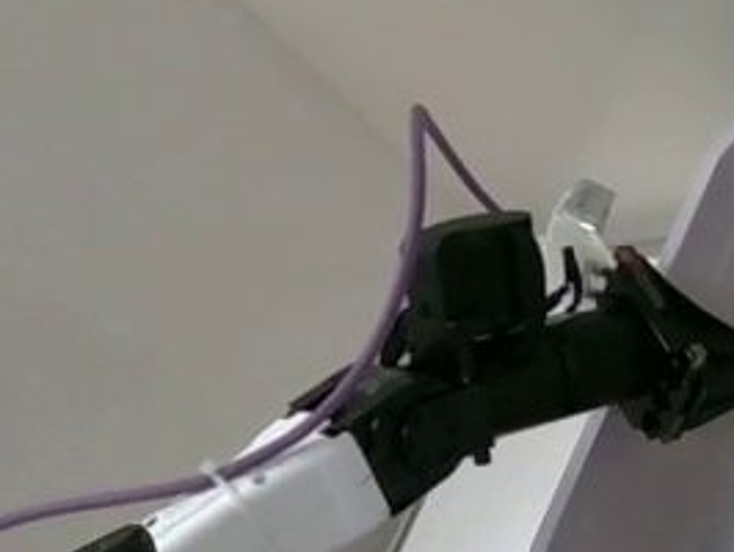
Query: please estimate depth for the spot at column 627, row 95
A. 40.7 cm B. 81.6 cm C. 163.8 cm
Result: B. 81.6 cm
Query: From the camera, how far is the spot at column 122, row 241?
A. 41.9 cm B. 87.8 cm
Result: B. 87.8 cm
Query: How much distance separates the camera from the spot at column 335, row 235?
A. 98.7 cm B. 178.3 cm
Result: A. 98.7 cm
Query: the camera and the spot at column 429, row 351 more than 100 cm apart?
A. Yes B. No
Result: B. No
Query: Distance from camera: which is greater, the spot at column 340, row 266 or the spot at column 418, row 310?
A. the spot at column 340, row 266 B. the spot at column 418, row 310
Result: A. the spot at column 340, row 266
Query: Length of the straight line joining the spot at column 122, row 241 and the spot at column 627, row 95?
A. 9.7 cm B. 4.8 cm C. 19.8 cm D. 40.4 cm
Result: D. 40.4 cm
